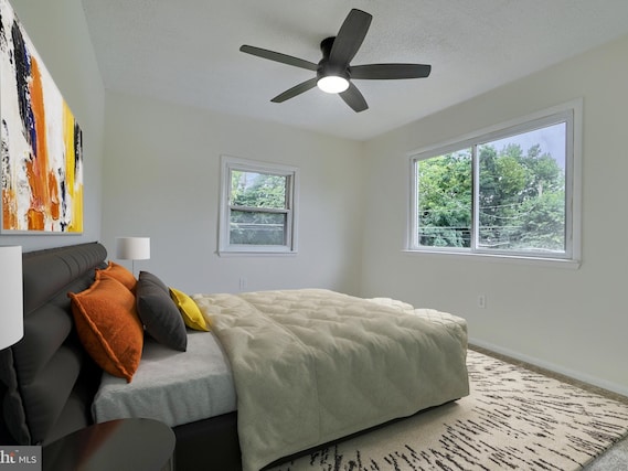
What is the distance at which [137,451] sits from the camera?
2.82 feet

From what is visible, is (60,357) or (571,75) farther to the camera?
(571,75)

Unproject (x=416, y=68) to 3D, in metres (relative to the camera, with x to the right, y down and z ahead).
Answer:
(0.69, -1.12, 2.18)

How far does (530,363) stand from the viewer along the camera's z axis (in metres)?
2.82

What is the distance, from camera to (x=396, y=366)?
1.73m

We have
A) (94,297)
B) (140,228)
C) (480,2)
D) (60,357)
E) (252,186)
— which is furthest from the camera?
(252,186)

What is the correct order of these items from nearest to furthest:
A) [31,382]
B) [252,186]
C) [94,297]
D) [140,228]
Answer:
[31,382]
[94,297]
[140,228]
[252,186]

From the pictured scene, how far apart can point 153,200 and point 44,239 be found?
215cm

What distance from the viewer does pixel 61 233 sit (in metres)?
1.70

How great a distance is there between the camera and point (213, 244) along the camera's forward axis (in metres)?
3.90

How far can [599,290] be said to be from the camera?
2435 millimetres

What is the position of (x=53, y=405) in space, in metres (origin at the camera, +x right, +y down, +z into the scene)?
(-0.73, 0.48, 0.92)

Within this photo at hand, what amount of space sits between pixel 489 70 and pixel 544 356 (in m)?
2.51

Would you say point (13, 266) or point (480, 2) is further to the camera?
point (480, 2)

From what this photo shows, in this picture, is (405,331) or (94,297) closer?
(94,297)

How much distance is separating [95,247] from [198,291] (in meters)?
1.60

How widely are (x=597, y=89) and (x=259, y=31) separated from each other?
2599mm

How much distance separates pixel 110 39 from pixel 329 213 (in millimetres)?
3073

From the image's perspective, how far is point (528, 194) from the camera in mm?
2959

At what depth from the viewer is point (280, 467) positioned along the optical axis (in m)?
1.51

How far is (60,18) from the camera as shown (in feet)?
5.47

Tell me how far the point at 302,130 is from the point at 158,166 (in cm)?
192

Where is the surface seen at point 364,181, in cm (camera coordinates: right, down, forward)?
(77, -82, 495)
